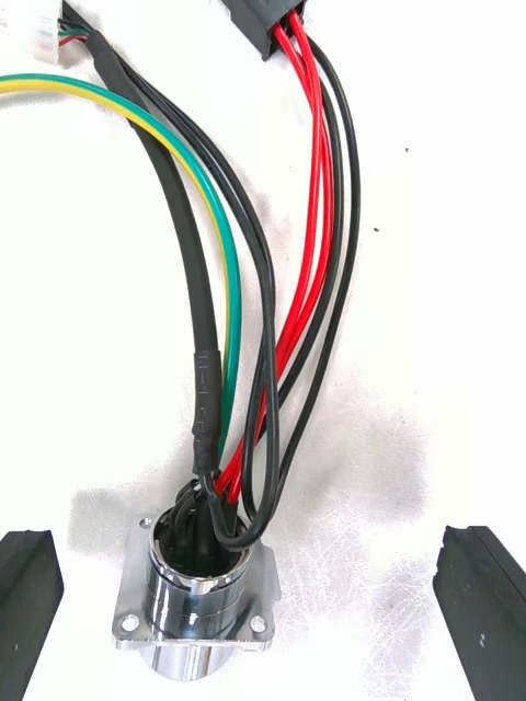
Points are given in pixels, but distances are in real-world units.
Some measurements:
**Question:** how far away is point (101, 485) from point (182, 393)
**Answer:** The estimated distance from point (101, 485) to point (182, 393) is 3.1 cm.

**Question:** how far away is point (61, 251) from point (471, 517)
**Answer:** The estimated distance from point (61, 251) to point (471, 517) is 13.0 cm.

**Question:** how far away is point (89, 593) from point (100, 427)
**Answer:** The estimated distance from point (89, 593) to point (100, 427) is 4.3 cm.

